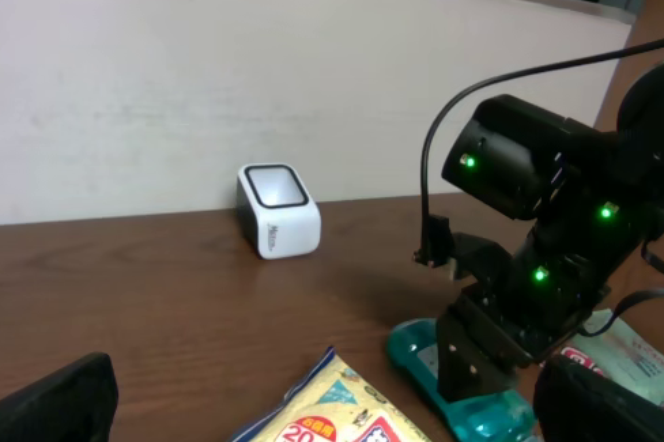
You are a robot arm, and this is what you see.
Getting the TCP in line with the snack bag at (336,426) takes one centimetre to the right and eighteen centimetres down.
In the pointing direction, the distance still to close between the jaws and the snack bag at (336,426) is thirteen centimetres.
